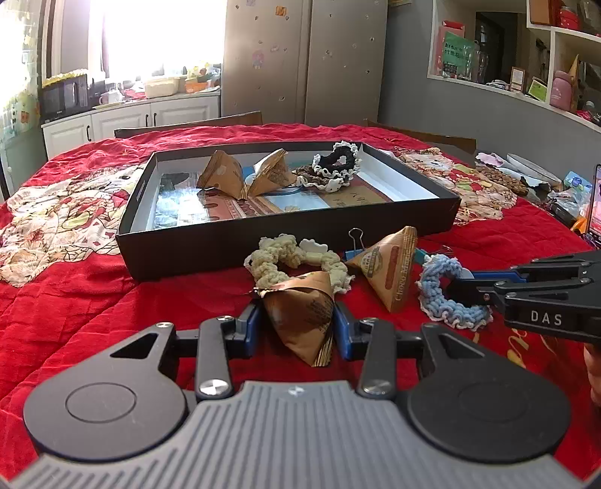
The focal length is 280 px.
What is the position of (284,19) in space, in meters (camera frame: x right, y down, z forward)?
(-0.064, -1.134, 1.119)

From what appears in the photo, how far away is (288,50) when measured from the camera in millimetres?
1227

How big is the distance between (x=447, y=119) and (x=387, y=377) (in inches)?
54.86

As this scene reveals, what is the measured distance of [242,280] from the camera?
0.20m

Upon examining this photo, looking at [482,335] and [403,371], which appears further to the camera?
[482,335]

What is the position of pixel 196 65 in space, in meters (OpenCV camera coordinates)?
(-0.711, -1.226, 1.610)

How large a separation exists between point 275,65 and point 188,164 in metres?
1.21

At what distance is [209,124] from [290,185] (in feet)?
1.88

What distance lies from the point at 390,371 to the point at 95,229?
29.2 cm

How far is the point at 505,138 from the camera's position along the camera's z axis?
2.691 ft

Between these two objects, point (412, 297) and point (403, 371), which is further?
point (412, 297)

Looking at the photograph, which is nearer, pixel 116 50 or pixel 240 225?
pixel 240 225

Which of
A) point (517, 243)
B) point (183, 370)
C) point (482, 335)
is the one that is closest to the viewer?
point (183, 370)

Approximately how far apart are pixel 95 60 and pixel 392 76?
220.0cm

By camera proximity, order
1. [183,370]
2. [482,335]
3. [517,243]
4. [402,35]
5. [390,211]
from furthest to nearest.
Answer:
[402,35] → [517,243] → [390,211] → [482,335] → [183,370]

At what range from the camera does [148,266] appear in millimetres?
185

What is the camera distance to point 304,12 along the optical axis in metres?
1.12

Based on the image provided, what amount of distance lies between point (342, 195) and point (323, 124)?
131.4 cm

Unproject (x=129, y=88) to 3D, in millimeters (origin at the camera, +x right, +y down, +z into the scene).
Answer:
(-1235, -1103, 1562)

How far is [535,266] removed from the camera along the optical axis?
0.16 m

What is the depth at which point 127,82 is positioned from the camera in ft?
5.18

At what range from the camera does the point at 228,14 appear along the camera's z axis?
1039mm

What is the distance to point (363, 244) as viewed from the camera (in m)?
0.24
